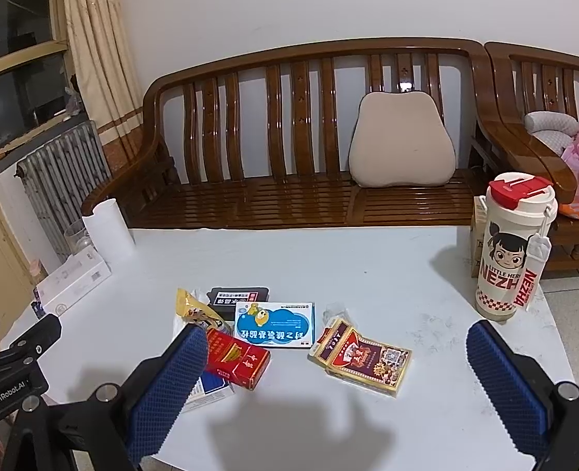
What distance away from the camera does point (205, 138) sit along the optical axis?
1516 mm

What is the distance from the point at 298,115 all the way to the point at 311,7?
51.2 cm

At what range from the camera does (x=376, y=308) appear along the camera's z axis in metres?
0.43

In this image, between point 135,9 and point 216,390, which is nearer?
point 216,390

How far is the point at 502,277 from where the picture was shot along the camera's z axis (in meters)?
0.31

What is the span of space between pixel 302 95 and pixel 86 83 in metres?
1.06

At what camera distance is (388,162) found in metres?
1.14

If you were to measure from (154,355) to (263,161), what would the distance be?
1232 mm

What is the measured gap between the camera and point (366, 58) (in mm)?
1207

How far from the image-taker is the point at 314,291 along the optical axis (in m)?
0.49

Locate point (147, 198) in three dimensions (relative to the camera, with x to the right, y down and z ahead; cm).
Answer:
(-75.5, -19.0, 156.2)

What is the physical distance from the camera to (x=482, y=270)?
34.3cm

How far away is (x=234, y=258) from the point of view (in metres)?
0.60

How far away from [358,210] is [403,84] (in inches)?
23.61

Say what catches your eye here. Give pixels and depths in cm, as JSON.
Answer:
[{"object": "card box", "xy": [363, 354], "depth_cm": 35.3}, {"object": "red pack", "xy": [236, 363], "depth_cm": 36.3}, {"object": "tall cartoon bottle", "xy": [513, 251], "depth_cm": 28.5}]

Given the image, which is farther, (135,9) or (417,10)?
(135,9)

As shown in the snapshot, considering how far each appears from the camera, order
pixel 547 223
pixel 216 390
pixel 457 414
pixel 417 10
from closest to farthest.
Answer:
1. pixel 547 223
2. pixel 457 414
3. pixel 216 390
4. pixel 417 10

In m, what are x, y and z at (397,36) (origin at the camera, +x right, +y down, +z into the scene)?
(0.433, -0.868, 1.126)
